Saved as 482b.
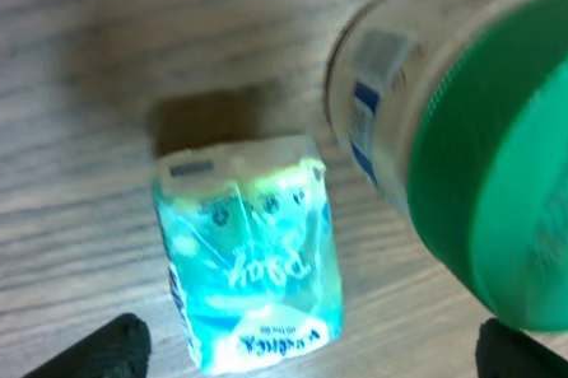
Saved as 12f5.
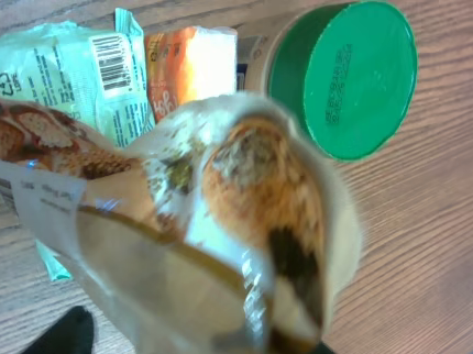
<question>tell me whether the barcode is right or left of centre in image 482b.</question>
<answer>Right</answer>
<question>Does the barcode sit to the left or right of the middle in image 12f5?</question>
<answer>Left</answer>
